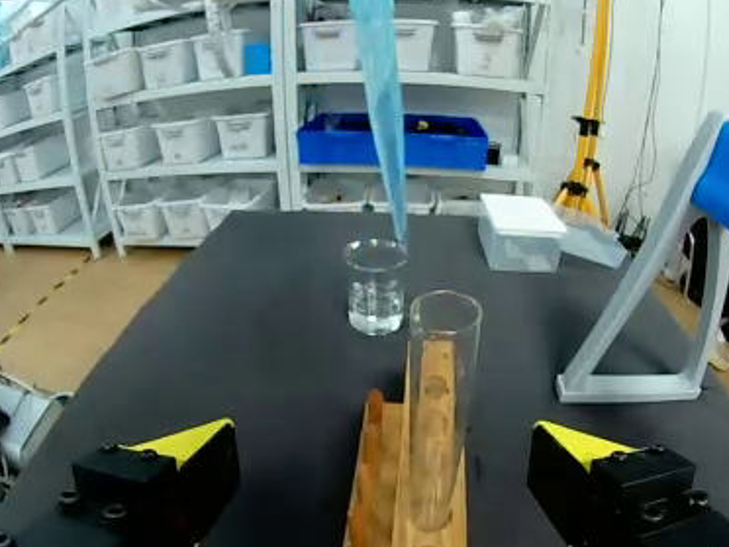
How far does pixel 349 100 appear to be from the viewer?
2.23 metres

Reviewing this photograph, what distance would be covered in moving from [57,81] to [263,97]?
1306mm

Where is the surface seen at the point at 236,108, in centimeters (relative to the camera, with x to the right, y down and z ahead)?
(-76.1, -96.4, 221.7)

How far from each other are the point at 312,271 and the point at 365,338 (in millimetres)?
157

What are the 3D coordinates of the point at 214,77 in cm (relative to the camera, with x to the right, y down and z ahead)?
(-73.5, -94.7, 175.5)

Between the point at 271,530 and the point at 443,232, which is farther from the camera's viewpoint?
the point at 443,232

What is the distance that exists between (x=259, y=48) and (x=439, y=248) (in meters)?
1.58

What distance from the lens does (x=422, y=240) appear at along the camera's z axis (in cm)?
62.8

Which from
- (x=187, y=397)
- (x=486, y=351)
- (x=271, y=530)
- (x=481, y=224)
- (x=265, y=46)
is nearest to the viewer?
(x=271, y=530)

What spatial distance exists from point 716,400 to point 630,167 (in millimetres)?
2345

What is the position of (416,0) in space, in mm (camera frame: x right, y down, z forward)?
(247, -1402, 1784)

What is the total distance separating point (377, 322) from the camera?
0.42 meters

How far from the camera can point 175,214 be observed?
6.665 ft

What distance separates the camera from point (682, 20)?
158.1 centimetres

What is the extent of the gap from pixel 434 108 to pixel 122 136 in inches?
67.96

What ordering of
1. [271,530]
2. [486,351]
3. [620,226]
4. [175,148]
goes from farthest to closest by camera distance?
[620,226] → [175,148] → [486,351] → [271,530]

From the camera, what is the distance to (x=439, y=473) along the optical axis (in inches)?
5.60

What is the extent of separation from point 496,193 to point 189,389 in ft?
7.23

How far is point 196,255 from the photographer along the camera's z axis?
1.957 feet

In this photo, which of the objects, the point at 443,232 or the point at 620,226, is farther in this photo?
the point at 620,226

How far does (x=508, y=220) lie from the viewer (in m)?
0.53

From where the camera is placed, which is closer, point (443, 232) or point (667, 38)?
point (443, 232)

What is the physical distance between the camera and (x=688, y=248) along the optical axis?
1181 mm
